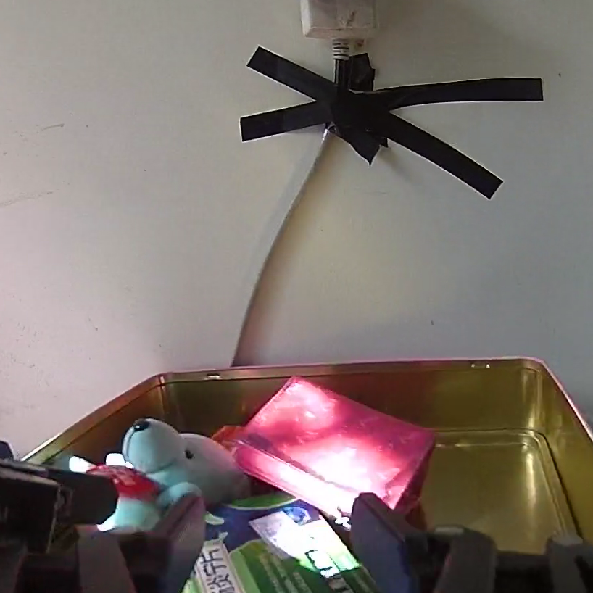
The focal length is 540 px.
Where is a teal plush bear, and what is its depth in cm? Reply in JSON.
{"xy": [180, 465], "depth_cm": 29.7}
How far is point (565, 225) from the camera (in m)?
0.373
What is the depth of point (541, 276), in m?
0.389
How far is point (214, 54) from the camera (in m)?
0.349
